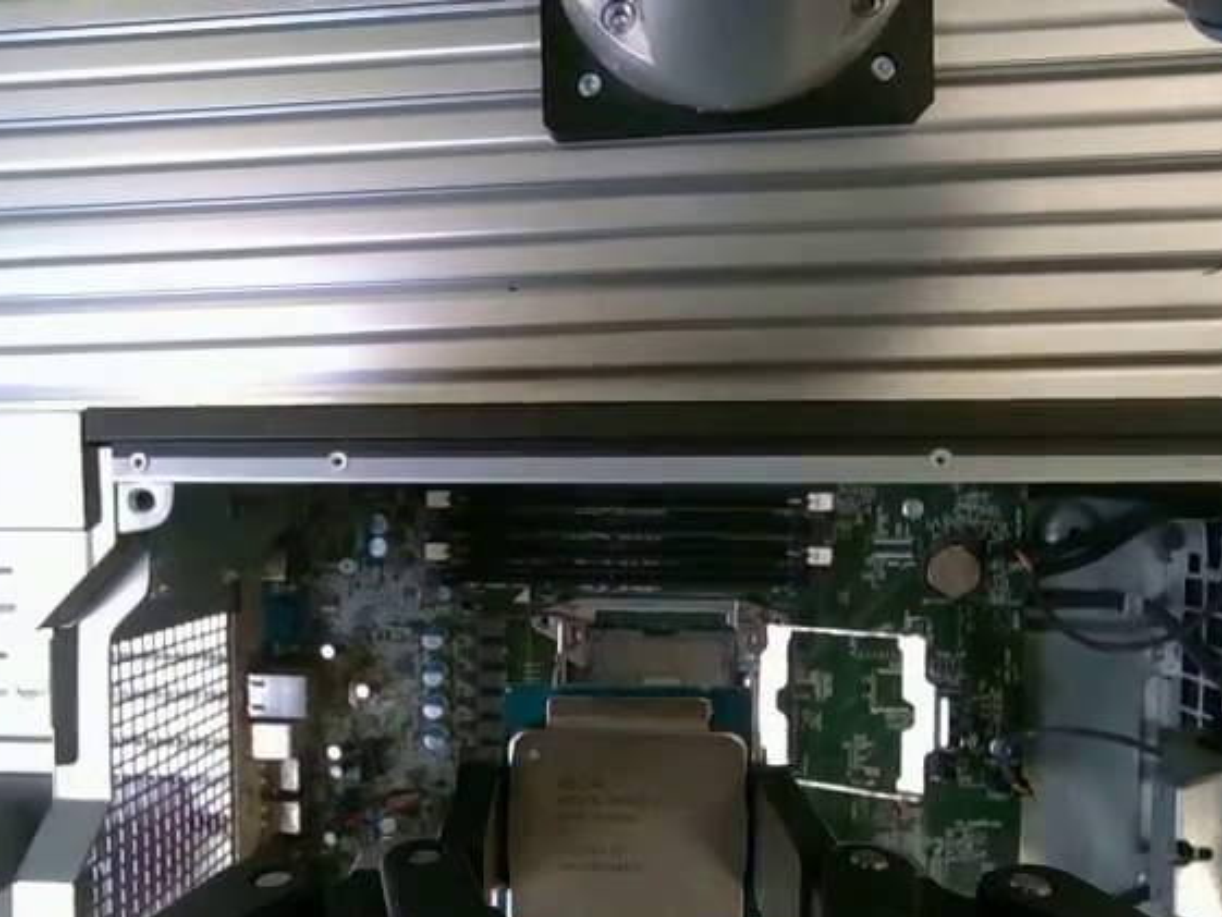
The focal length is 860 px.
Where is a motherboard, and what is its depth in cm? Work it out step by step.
Position in the image: (859, 608)
Opposite edges: (247, 670), (1020, 689)
Span in pixels = sqrt((1020 - 247)**2 + (689 - 670)**2) = 773 px
Actual span ~ 30.6 cm
Depth = focal length * actual span / span in pixels = 860 * 30.6 / 773 = 34.0 cm
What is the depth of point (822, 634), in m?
0.345
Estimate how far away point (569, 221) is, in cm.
36.9
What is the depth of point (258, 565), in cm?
33.4
